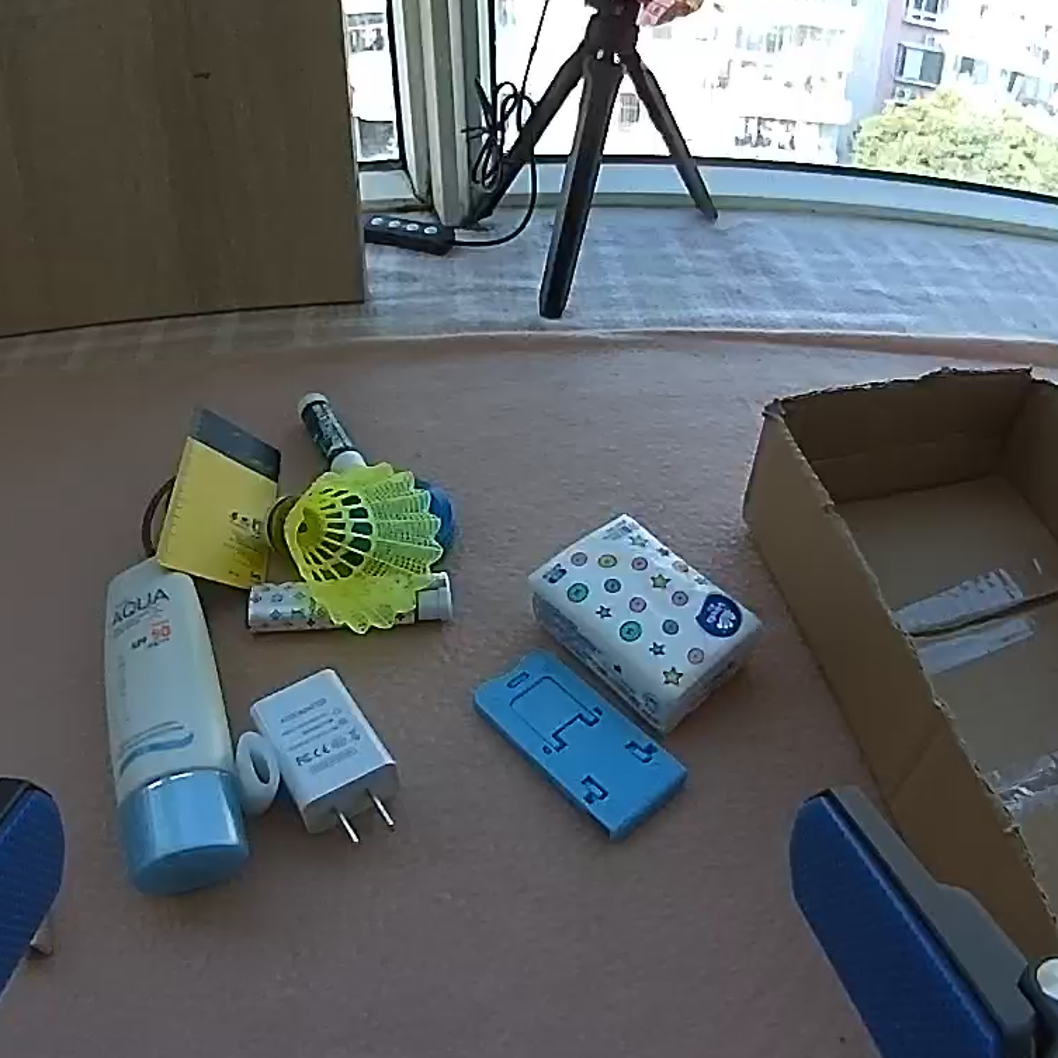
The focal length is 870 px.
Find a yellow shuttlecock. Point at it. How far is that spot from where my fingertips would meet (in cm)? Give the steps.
Where the fingertips would meet: at (430, 779), depth: about 12.9 cm
Yellow shuttlecock: at (360, 530), depth: about 33.8 cm
Forward = object depth - fingertip depth = 33.8 - 12.9 = 20.9 cm
Right of the fingertips: about -2.6 cm
Down from the fingertips: about -4.0 cm
Straight-line distance = sqrt(forward^2 + right^2 + down^2) = sqrt(20.9^2 + (-2.6)^2 + (-4.0)^2) = 21.4 cm
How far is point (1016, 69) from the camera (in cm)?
52.1
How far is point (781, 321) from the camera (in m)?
0.489
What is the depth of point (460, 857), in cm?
27.7
